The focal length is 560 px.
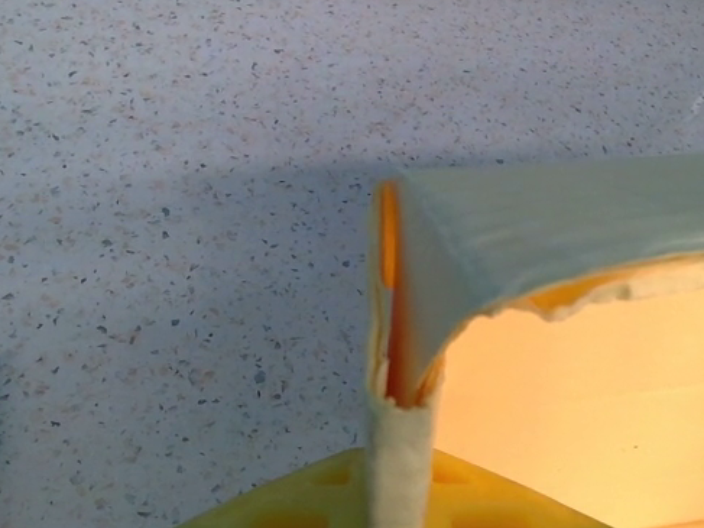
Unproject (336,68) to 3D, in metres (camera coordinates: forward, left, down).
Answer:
(0.312, 0.008, -0.107)

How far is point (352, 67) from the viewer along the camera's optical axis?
0.32 metres

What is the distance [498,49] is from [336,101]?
123mm

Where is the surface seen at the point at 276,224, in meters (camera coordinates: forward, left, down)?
(0.251, 0.033, -0.017)

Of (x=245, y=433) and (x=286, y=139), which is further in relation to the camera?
(x=286, y=139)

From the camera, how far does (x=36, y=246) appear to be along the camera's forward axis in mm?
225

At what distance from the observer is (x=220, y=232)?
244 mm

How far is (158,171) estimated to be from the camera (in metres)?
0.25

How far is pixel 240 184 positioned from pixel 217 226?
0.083 feet

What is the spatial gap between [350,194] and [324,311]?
0.06m

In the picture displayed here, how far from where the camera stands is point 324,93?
0.985ft

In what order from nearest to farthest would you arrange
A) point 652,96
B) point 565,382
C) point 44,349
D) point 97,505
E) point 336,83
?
1. point 565,382
2. point 97,505
3. point 44,349
4. point 336,83
5. point 652,96

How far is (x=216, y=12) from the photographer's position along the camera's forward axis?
317mm

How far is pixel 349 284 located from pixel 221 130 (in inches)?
3.91

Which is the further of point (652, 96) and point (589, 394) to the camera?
point (652, 96)

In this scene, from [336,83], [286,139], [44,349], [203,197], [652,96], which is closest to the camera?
[44,349]

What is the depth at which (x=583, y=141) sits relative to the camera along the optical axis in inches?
12.63

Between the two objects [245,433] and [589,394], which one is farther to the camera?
[245,433]

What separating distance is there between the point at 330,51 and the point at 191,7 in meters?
0.08

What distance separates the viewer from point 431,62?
1.084 ft

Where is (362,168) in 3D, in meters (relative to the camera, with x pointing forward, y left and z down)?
(0.278, -0.005, -0.047)

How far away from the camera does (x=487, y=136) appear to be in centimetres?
30.6
